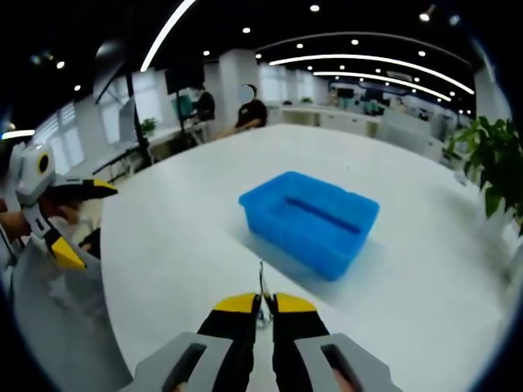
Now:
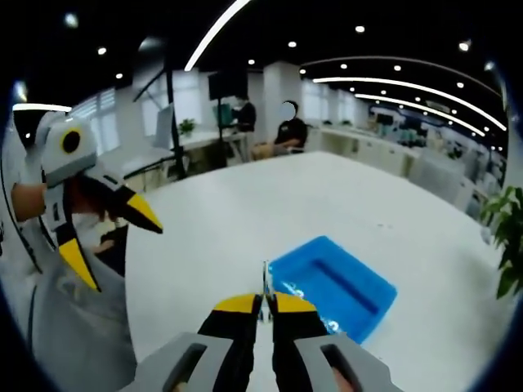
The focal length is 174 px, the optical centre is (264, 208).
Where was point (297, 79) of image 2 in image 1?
[254, 64]
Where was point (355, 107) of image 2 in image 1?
[315, 85]
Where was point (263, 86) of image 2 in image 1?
[220, 75]
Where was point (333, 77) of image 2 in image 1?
[289, 58]
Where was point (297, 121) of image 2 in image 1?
[257, 102]
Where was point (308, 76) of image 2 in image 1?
[264, 60]
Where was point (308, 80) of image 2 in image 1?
[264, 64]
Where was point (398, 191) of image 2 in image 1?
[362, 145]
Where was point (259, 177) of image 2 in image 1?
[223, 150]
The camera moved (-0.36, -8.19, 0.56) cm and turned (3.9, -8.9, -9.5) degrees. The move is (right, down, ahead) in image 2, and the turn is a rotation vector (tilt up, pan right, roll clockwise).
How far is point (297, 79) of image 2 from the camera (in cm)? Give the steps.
In image 1: (254, 64)
Lens distortion: too large to triangulate
Depth by eye ~ 282.3 cm
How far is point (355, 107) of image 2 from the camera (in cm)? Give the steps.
In image 1: (315, 85)
Lens distortion: too large to triangulate
Depth by eye ~ 437.6 cm
